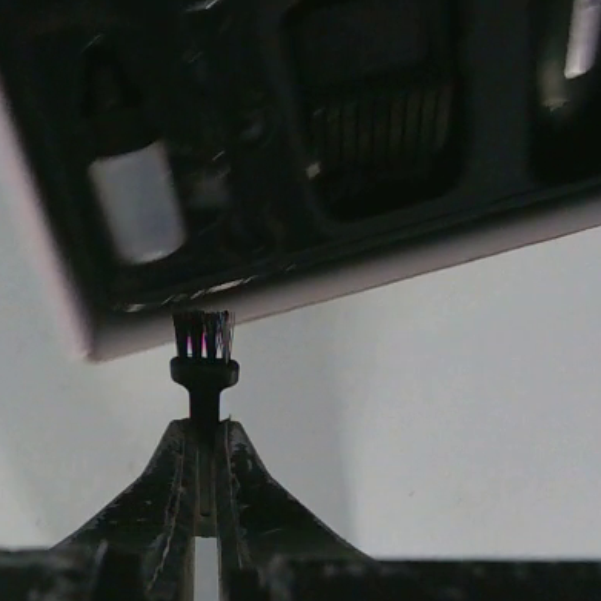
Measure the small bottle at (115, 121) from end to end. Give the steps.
Actual size ≈ 5.9 cm
Endpoints: (93, 43), (155, 260)
Size in pixels = √((155 − 93)² + (260 − 43)²) = 226 px
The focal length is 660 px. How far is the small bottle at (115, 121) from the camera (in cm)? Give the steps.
Distance from the camera = focal length × actual size ÷ size in pixels = 660 × 5.9 ÷ 226 = 17.2 cm
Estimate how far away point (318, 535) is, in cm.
8.4
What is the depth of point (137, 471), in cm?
28.6
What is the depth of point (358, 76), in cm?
19.1
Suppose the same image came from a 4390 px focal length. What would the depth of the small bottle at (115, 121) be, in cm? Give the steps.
Distance from the camera = focal length × actual size ÷ size in pixels = 4390 × 5.9 ÷ 226 = 114.6 cm
